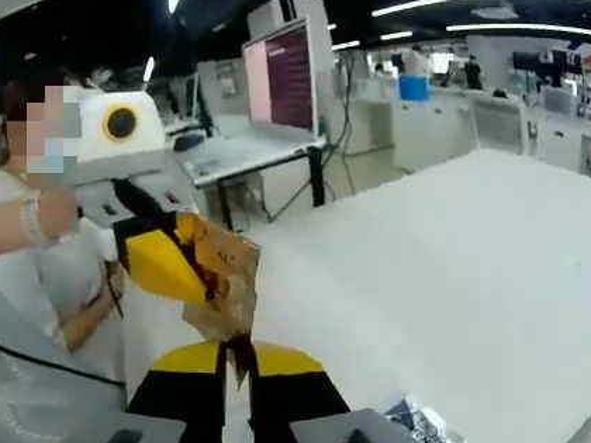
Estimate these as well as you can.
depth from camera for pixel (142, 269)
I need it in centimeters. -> 13.1
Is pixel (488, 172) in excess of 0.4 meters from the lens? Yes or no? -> yes
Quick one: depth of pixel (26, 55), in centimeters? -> 229.4
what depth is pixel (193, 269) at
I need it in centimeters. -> 13.1
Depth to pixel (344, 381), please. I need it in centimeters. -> 24.7
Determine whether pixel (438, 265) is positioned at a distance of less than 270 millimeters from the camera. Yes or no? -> no
